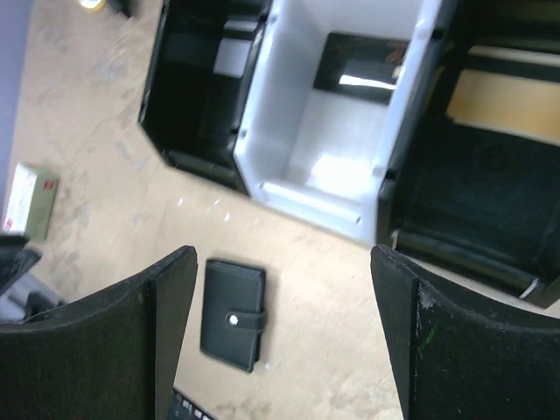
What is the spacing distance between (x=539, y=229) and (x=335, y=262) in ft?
0.53

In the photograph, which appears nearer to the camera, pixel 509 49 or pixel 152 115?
pixel 509 49

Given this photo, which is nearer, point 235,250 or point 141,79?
point 235,250

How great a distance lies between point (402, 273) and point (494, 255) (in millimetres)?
197

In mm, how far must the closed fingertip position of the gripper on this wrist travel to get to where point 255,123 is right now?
156

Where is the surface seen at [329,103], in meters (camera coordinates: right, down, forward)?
(0.041, -0.104, 0.321)

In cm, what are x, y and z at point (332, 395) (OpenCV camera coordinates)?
(4.5, 17.5, 32.9)

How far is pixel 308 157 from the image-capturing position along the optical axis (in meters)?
0.33

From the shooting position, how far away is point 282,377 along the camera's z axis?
1.164 feet

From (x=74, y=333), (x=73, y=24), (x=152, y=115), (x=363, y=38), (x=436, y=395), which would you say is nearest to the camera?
(x=74, y=333)

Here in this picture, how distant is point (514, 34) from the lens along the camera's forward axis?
24.8cm

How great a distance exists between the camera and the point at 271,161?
0.31 meters

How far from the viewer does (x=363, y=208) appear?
24.7 cm

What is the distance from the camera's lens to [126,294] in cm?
9.0

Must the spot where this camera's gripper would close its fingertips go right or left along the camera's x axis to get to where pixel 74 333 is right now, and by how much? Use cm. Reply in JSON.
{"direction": "left", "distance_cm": 3.8}

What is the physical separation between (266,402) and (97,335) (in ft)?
1.13

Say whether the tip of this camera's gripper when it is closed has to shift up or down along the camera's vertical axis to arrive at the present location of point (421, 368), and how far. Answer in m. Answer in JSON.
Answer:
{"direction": "down", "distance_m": 0.027}

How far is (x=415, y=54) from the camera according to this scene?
0.697ft

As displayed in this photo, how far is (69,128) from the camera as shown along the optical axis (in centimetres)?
51.4

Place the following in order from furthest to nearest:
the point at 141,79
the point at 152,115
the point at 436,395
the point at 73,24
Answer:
the point at 73,24 > the point at 141,79 > the point at 152,115 > the point at 436,395

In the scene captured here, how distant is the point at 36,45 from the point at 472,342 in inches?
28.33

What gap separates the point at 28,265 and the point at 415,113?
0.32 metres

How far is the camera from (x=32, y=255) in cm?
28.4

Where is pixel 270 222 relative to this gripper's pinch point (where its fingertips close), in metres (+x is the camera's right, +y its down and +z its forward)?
(-0.014, -0.008, 0.206)

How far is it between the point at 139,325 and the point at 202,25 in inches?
13.38

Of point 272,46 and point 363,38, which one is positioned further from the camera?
point 363,38

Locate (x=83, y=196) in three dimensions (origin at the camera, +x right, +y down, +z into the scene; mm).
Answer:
(-299, -27, 503)
